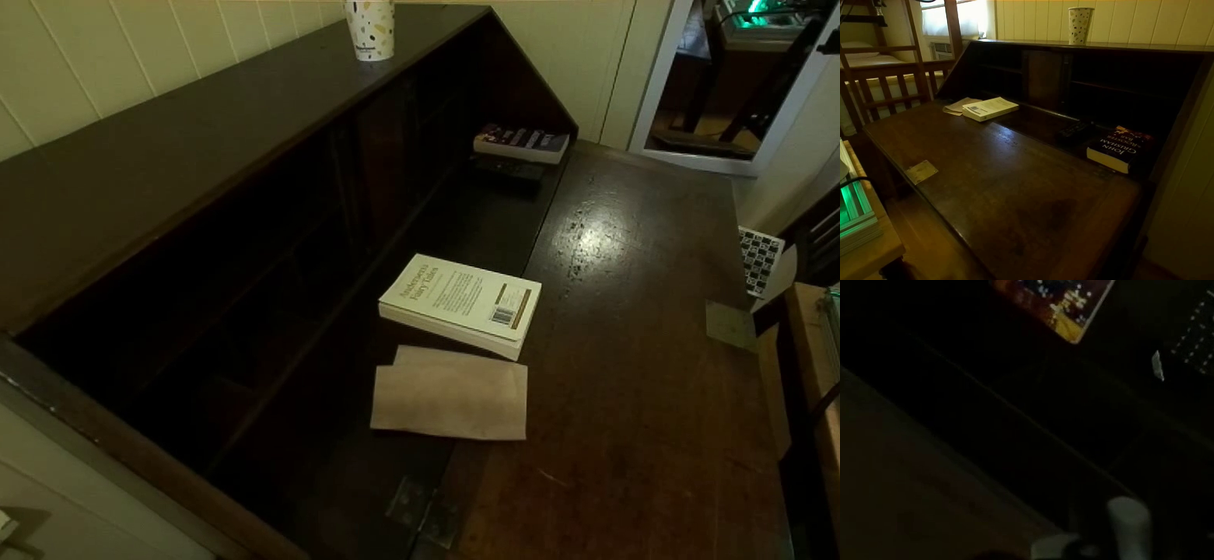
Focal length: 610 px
I'd like to know the distance between the marker @ (1130, 527) and the point at (867, 544). No need to be exact. Answer: The actual distance between the marker @ (1130, 527) and the point at (867, 544) is close to 35 centimeters.
Estimate the distance from the camera to the marker @ (1130, 527). No need to be exact. Answer: The photo places the marker @ (1130, 527) at a depth of 14 centimeters.
Guess how far the point at (963, 480) is from the lens. No need to be exact. Answer: The point at (963, 480) has a depth from the camera of 39 centimeters.
What depth would a depth sensor at the camera report for the point at (841, 500)? No need to be exact. Answer: From the lens, the point at (841, 500) is about 45 centimeters away.
The point at (860, 421) and the point at (1204, 298): which is further from the camera? Answer: In this photo, of the point at (860, 421) and the point at (1204, 298), the more distant one is the point at (1204, 298).
How far is the point at (841, 534) from me, looking through this camera? No need to be exact. Answer: Measured from the camera, the point at (841, 534) is 46 centimeters away.
Checking: how far is the point at (884, 538) from my camera right now? No need to be exact. Answer: The point at (884, 538) has a depth from the camera of 44 centimeters.
